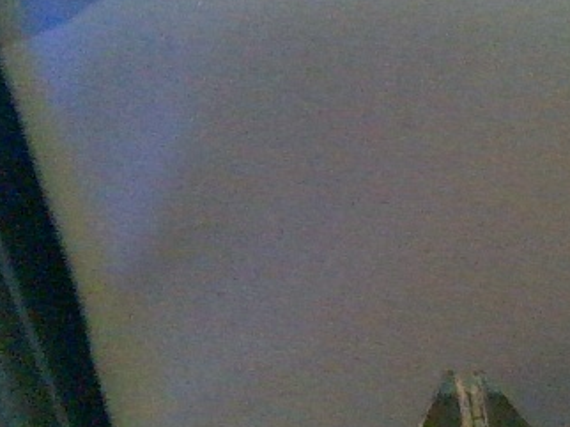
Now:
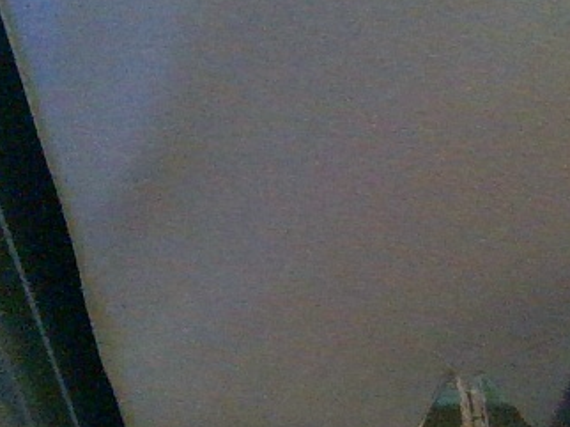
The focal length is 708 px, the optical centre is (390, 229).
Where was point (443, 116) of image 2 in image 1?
[449, 197]
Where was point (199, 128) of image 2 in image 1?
[207, 206]
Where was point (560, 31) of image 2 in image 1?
[566, 119]
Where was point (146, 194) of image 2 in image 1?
[154, 266]
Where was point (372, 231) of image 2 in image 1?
[378, 303]
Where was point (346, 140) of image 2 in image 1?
[352, 220]
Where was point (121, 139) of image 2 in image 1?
[130, 215]
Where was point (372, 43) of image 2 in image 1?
[379, 129]
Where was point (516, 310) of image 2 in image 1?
[519, 378]
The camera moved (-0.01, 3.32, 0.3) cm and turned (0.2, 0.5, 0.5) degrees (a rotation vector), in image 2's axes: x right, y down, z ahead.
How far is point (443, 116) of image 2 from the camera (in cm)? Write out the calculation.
Match in image 1: (449, 197)
Lens distortion: small
Corrected for the turn = (449, 197) rotated by (-0.2, -0.5, -0.5) degrees = (443, 199)
Shift in y = 199 − 116 = 83 px
Pixels from centre = 199 − 229 = -30 px
Depth = (focal length × move down − pixels from centre × move ahead) / shift = (708 × 3.32 − (-30) × 0.3) / 83 = (2350.56 − (-9)) / 83 = 2359.56 / 83 = 28.4 cm
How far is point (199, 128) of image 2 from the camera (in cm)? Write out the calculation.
Match in image 1: (207, 206)
Lens distortion: small
Corrected for the turn = (207, 206) rotated by (-0.2, -0.5, -0.5) degrees = (200, 210)
Shift in y = 210 − 128 = 82 px
Pixels from centre = 210 − 229 = -19 px
Depth = (focal length × move down − pixels from centre × move ahead) / shift = (708 × 3.32 − (-19) × 0.3) / 82 = (2350.56 − (-5.7)) / 82 = 2356.26 / 82 = 28.7 cm
